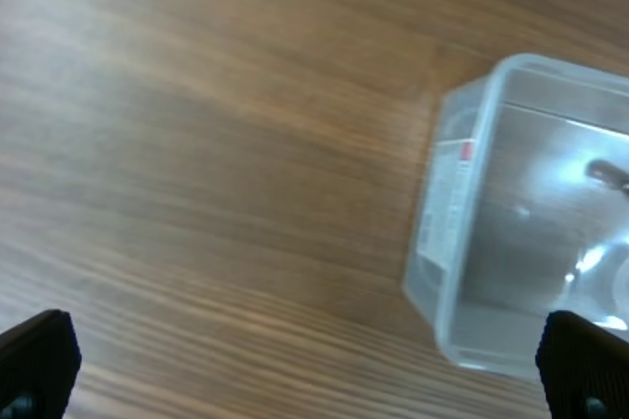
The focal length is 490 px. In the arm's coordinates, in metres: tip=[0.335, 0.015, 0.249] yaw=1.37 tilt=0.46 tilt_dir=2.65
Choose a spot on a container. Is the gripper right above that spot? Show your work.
Container: pixel (608, 192)
Where the gripper would land: (261, 201)
Offset right in the picture ≈ 0.280 m
Offset up in the picture ≈ 0.006 m
Picture right, in the arm's axes = (cos(yaw), sin(yaw)) = (cos(1.37), sin(1.37)) = (0.199, 0.980)
Picture up, in the arm's axes = (-sin(yaw), cos(yaw)) = (-0.980, 0.199)
Move = offset right × picture right + offset up × picture up = 0.280 × (0.199, 0.980) + 0.006 × (-0.980, 0.199) = (0.050, 0.276) m
Target = tip + move = (0.335, 0.015) + (0.050, 0.276) = (0.385, 0.291) m
Distance to move = √(0.050² + 0.276²) = 0.280 m
Lined up (within 0.02 m)? 0.280 ≥ 0.02, so no
